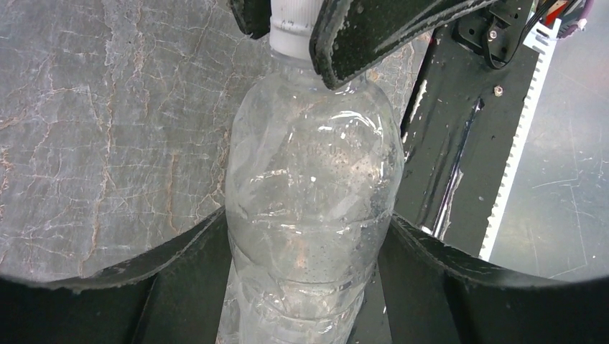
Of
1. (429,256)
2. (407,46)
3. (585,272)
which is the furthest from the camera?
(585,272)

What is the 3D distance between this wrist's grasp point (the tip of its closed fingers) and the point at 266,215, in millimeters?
50

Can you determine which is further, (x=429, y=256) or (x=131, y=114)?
(x=131, y=114)

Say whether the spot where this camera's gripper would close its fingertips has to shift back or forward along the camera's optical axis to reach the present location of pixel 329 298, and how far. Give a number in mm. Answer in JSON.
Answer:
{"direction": "back", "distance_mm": 36}

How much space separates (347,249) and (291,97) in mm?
53

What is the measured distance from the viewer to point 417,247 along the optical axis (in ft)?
0.306

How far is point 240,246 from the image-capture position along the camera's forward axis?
0.376 feet

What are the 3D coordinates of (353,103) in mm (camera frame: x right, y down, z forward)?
(13, -21, 92)

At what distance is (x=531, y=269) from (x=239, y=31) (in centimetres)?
36.2

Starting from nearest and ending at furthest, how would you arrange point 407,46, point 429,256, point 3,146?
point 429,256 < point 3,146 < point 407,46

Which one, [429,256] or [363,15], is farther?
[429,256]

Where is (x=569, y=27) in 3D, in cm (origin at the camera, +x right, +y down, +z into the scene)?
(28.4, -15.9, 33.7)

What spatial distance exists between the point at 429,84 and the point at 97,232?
31.4 cm

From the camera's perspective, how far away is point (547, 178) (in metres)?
0.321

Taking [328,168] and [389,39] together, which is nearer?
[389,39]

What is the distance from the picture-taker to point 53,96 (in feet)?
0.759

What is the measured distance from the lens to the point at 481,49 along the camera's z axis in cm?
30.5

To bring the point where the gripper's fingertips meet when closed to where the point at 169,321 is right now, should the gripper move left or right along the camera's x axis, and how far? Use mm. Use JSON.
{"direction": "left", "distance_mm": 32}

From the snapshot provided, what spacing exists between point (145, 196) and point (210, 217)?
147mm

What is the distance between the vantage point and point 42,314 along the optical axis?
0.142 feet

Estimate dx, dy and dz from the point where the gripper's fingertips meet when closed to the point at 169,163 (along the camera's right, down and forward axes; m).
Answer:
(-0.109, -0.026, 0.098)

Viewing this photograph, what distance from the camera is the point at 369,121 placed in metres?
0.095

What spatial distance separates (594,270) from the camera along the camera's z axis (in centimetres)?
32.7

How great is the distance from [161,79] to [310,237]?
0.697ft

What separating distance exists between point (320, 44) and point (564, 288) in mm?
58

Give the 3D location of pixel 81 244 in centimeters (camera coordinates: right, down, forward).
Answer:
(-17.2, 5.4, 23.2)

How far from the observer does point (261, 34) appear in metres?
0.093
